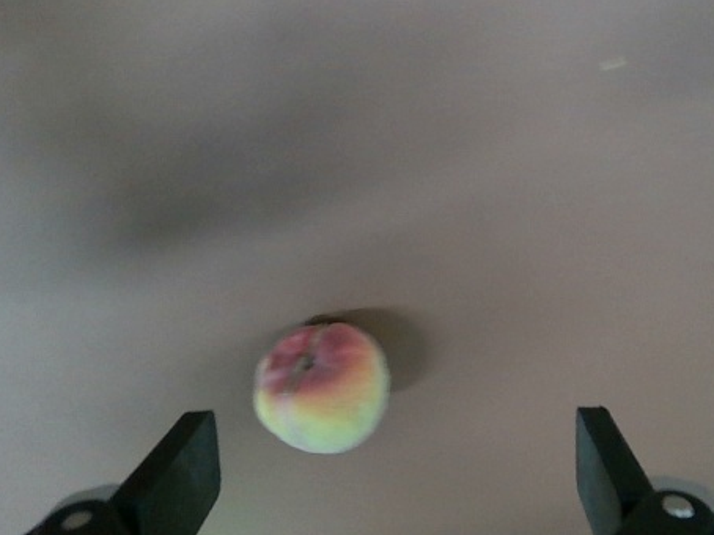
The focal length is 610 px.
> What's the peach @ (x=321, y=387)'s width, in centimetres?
8.0 centimetres.
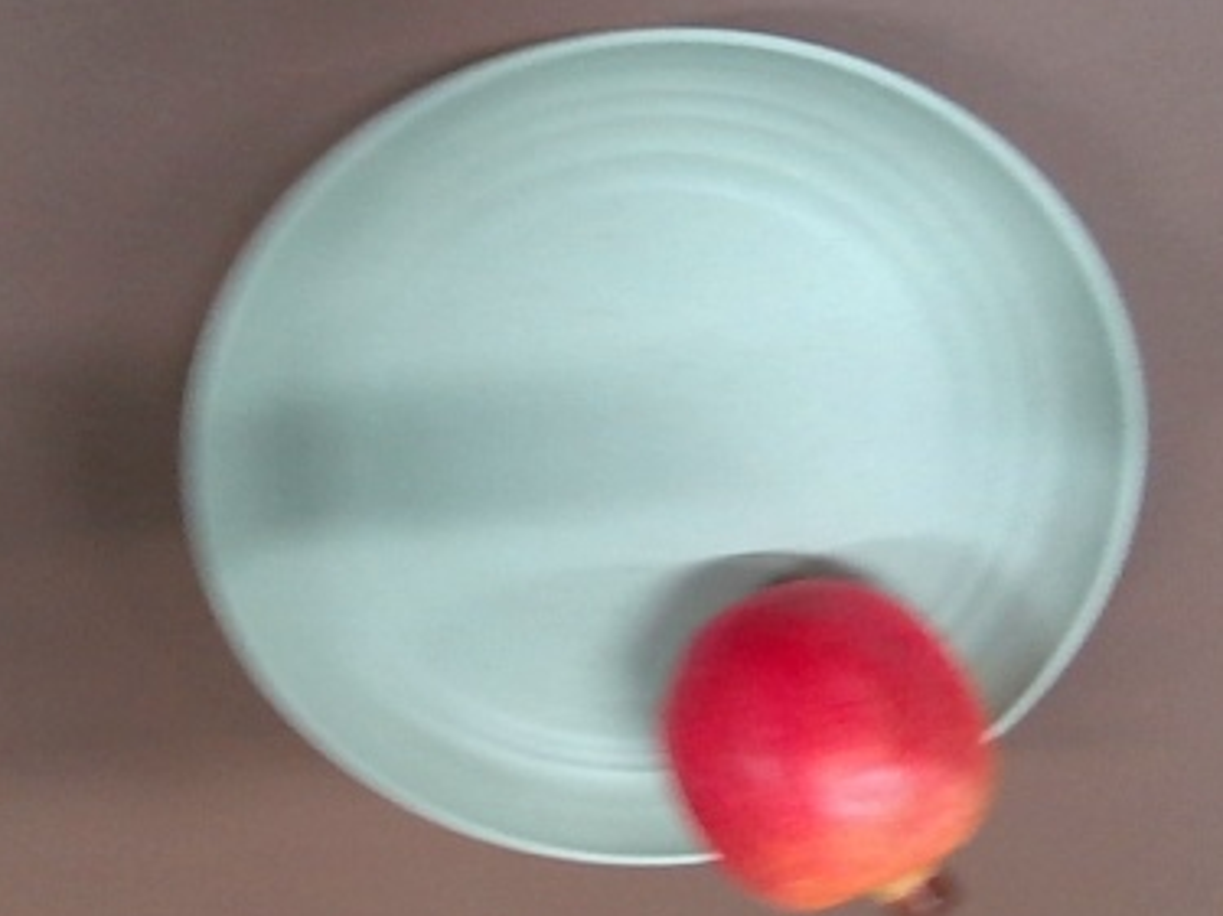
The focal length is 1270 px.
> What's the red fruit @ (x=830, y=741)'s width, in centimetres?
7.8 centimetres.
